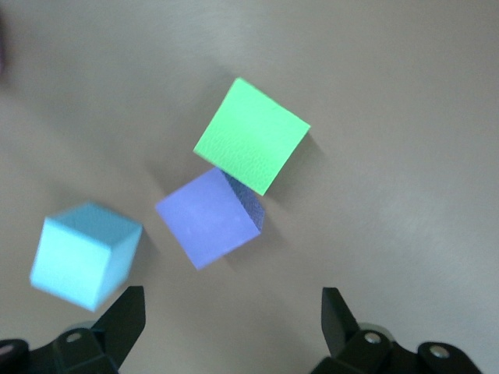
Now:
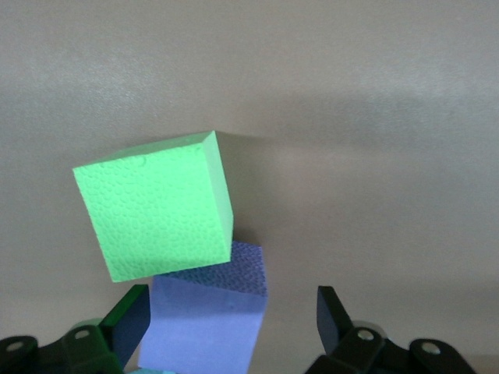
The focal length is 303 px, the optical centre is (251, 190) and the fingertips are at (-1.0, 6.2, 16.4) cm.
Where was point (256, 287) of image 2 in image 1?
[257, 224]
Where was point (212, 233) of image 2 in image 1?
[269, 173]
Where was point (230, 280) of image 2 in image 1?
[247, 207]
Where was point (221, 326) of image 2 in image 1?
[219, 227]
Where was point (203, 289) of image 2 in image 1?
[233, 198]
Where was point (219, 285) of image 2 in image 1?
[242, 204]
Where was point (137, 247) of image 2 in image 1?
[226, 144]
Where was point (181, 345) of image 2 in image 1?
[188, 217]
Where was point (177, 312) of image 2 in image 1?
[207, 197]
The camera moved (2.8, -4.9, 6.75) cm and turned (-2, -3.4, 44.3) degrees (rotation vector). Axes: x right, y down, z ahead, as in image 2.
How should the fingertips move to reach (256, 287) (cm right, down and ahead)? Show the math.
Match in image 1: (257, 224)
Lens distortion: small
With the camera's turn undone = (257, 224) rotated by (2, 3.4, -44.3) degrees = (291, 194)
Disparity in y = 194 - 287 = -93 px
Pixels from centre = 194 - 190 = 4 px
Depth = (focal length × move down - pixels from centre × move ahead) / disparity = (303 × (-4.9) - 4 × 6.75) / (-93) = (-1484.7 - 27) / (-93) = -1511.7 / (-93) = 16.3 cm
Right of the camera = (x - centre x) × depth / focal length = (256 - 251) × 16.3 / 303 = 0.3 cm
Down from the camera = (y - centre y) × depth / focal length = (287 - 190) × 16.3 / 303 = 5.2 cm
From the fingertips = (right, down, depth) - fingertips = (0.3, 5.2, 16.3) - (-1.0, 6.2, 16.4) = (1.3, -1.0, -0.1) cm
Between the fingers? yes
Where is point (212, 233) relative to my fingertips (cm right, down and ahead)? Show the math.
Match in image 1: (269, 173)
Lens distortion: small
With the camera's turn undone = (269, 173) rotated by (2, 3.4, -44.3) degrees = (264, 149)
Disparity in y = 149 - 233 = -84 px
Pixels from centre = 149 - 190 = -41 px
Depth = (focal length × move down - pixels from centre × move ahead) / disparity = (303 × (-4.9) - (-41) × 6.75) / (-84) = (-1484.7 - (-276.75)) / (-84) = -1207.95 / (-84) = 14.4 cm
Right of the camera = (x - centre x) × depth / focal length = (212 - 251) × 14.4 / 303 = -1.9 cm
Down from the camera = (y - centre y) × depth / focal length = (233 - 190) × 14.4 / 303 = 2.0 cm
From the fingertips = (right, down, depth) - fingertips = (-1.9, 2.0, 14.4) - (-1.0, 6.2, 16.4) = (-0.9, -4.2, -2.0) cm
Between the fingers? no
